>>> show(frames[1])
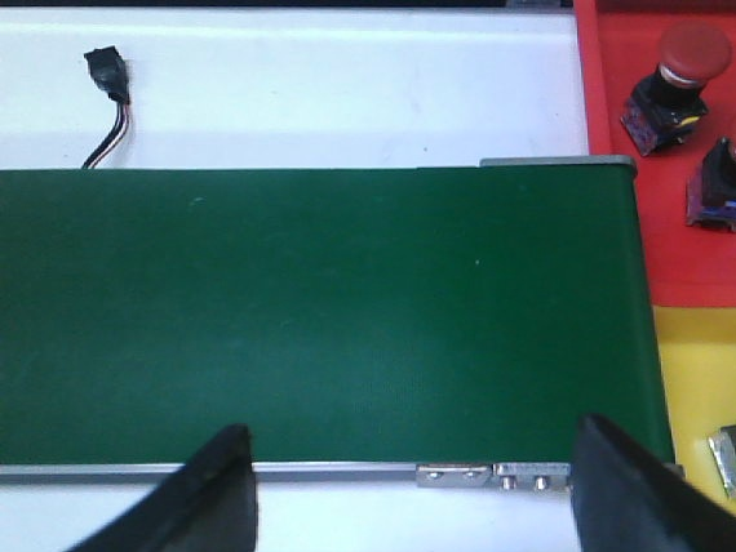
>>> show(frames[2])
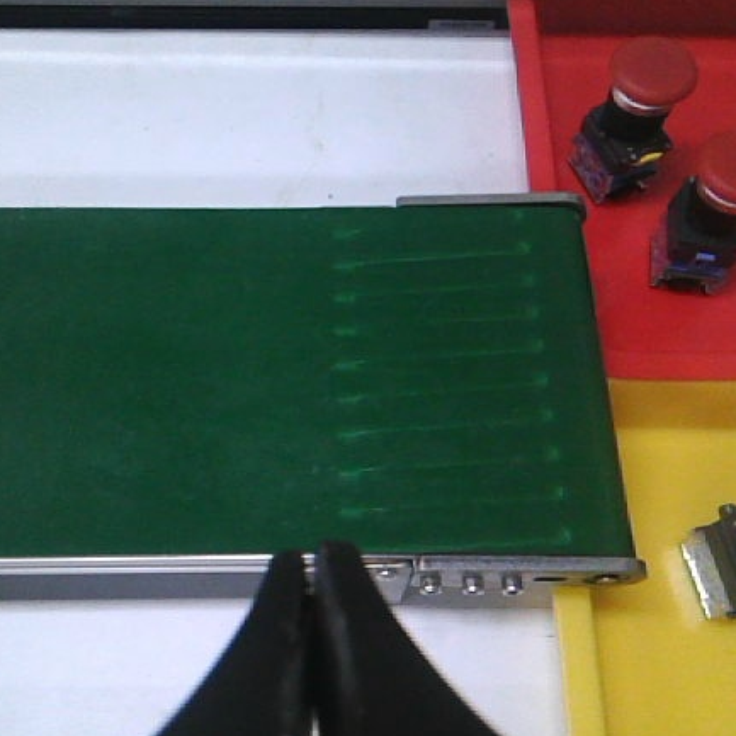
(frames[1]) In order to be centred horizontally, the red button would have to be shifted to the left.
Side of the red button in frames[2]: right.
